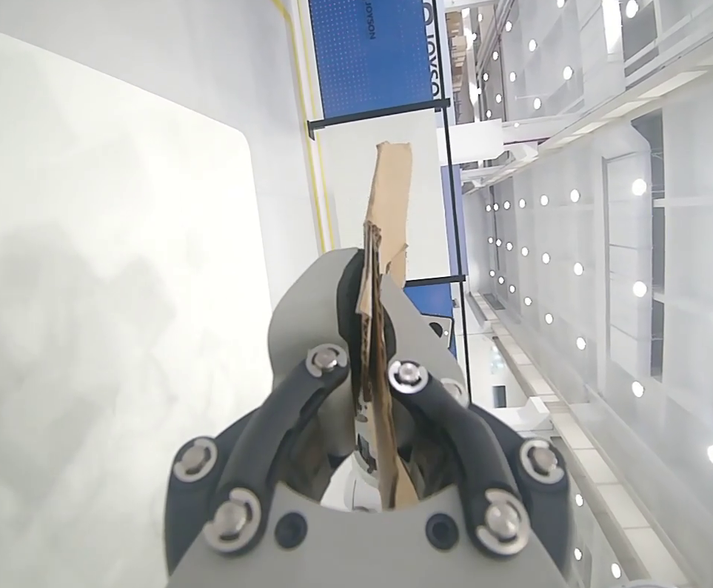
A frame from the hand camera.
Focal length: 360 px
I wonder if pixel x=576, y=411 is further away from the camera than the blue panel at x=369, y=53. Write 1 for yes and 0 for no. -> 1
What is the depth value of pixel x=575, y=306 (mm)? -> Estimated at 5426mm.
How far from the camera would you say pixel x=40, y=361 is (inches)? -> About 10.1in.
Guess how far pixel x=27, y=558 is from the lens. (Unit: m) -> Its depth is about 0.231m.
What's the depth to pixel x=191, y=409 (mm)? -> Around 422mm.
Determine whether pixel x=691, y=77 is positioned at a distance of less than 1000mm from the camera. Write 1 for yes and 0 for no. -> 0
